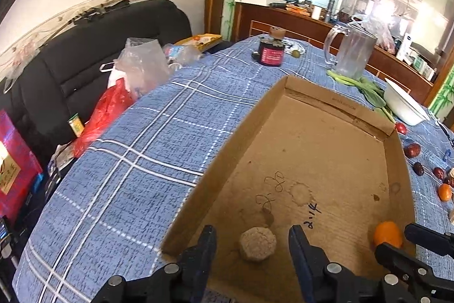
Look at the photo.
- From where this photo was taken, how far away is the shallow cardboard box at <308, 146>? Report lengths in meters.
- 0.240 m
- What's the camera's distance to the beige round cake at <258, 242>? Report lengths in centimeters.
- 14.4 cm
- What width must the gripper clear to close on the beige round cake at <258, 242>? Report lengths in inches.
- 1.1 in
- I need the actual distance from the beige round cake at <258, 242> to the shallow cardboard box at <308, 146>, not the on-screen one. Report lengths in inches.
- 5.7 in
